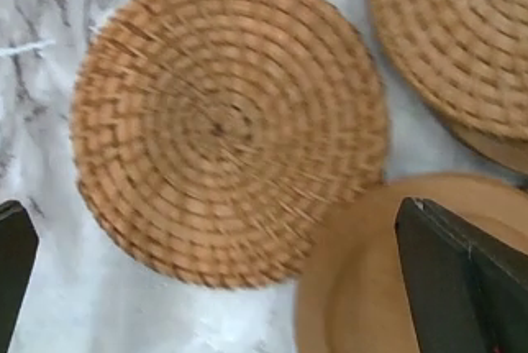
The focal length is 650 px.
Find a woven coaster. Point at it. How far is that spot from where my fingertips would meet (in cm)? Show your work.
Where the fingertips would meet: pixel (214, 215), depth ~ 14.9 cm
Woven coaster: pixel (230, 119), depth ~ 21.2 cm
Forward = object depth - fingertip depth = 21.2 - 14.9 = 6.3 cm
Right of the fingertips ~ 0.2 cm
Down from the fingertips ~ -2.4 cm
Distance = sqrt(forward**2 + right**2 + down**2) = sqrt(6.3**2 + 0.2**2 + (-2.4)**2) = 6.7 cm
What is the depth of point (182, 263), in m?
0.218
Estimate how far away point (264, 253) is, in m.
0.213
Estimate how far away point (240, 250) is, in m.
0.215
